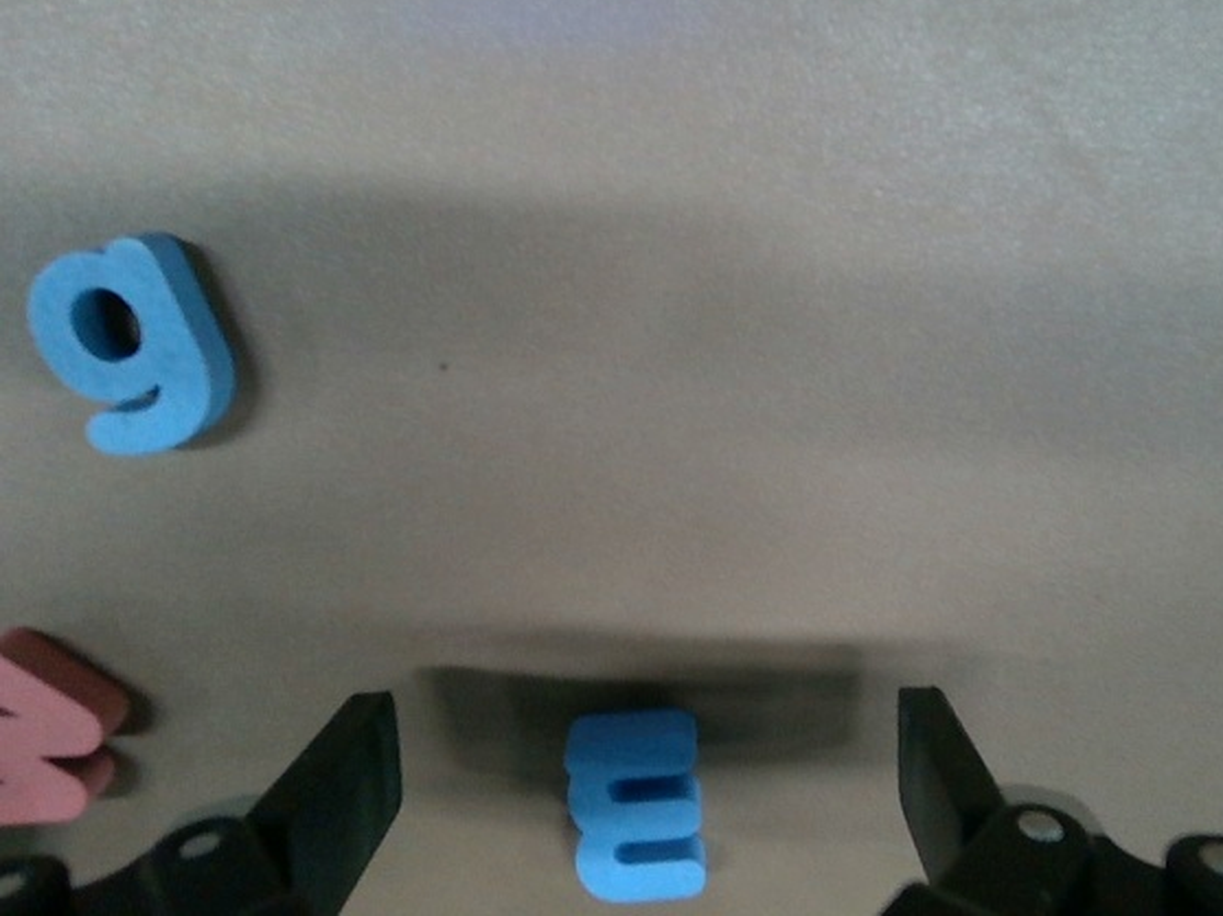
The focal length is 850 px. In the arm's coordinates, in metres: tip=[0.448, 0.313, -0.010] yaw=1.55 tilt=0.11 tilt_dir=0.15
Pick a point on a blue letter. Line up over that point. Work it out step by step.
Blue letter: at (123, 325)
Where the gripper would land: (650, 702)
Error right in the image ≈ -0.085 m
Error up in the image ≈ 0.076 m
Image right, in the arm's axes = (cos(yaw), sin(yaw)) = (cos(1.55), sin(1.55)) = (0.021, 1.000)
Image up, in the arm's axes = (-sin(yaw), cos(yaw)) = (-1.000, 0.021)
Move = error right × image right + error up × image up = -0.085 × (0.021, 1.000) + 0.076 × (-1.000, 0.021) = (-0.078, -0.083) m
Goal = tip + move = (0.448, 0.313) + (-0.078, -0.083) = (0.370, 0.230) m
Length of the move = √((-0.078)² + (-0.083)²) = 0.114 m
Lined up to begin with (within 0.02 m)? 0.114 ≥ 0.02, so no
